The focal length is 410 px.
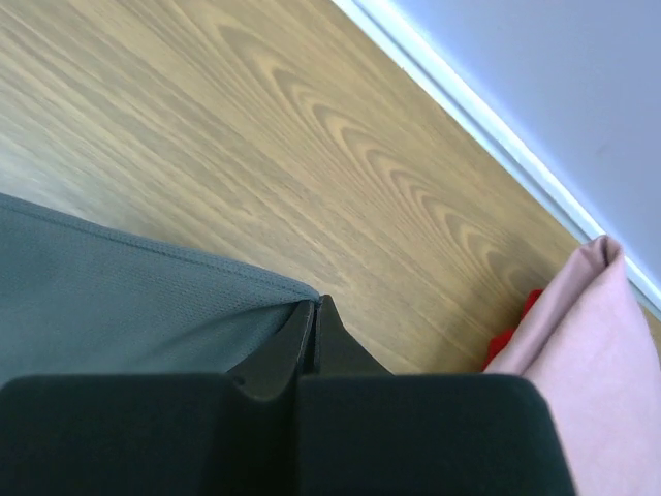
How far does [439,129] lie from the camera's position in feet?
0.877

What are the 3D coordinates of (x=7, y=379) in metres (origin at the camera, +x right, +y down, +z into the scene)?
(-0.149, 0.059, 0.184)

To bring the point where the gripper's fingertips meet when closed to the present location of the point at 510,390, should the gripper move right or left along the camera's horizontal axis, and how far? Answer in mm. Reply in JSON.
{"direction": "right", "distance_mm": 21}

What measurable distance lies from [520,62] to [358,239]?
0.491ft

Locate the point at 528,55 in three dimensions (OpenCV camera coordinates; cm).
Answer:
(11.8, -11.8, 24.3)

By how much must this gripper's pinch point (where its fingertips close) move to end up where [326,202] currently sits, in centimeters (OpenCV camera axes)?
(0.2, -4.7, 8.5)

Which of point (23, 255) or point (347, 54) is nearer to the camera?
point (23, 255)

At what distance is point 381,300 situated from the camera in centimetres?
24.3

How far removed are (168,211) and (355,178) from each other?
0.349 ft

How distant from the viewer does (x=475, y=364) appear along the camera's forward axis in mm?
264

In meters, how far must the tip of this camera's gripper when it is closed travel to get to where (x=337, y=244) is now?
0.089

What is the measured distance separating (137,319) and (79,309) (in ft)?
0.089

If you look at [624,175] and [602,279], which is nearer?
[602,279]

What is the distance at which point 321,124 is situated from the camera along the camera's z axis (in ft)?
0.777

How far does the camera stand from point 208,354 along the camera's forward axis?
8.38 inches

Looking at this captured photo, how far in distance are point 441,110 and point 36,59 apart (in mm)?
226

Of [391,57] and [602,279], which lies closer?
[602,279]

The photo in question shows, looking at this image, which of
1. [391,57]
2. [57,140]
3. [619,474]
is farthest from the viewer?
[391,57]

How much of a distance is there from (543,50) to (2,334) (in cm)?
32.1

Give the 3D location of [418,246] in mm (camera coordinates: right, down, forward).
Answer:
(54, -2, 255)

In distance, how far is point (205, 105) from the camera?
0.213 metres

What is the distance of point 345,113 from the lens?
243 millimetres

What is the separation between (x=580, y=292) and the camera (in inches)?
8.75

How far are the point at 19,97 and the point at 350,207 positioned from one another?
17.0 cm

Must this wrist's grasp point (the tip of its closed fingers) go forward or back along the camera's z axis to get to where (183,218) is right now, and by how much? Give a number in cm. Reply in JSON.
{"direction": "forward", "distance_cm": 5.6}

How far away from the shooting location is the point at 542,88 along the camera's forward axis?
256mm

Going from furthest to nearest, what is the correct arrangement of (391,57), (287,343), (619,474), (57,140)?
1. (391,57)
2. (619,474)
3. (57,140)
4. (287,343)
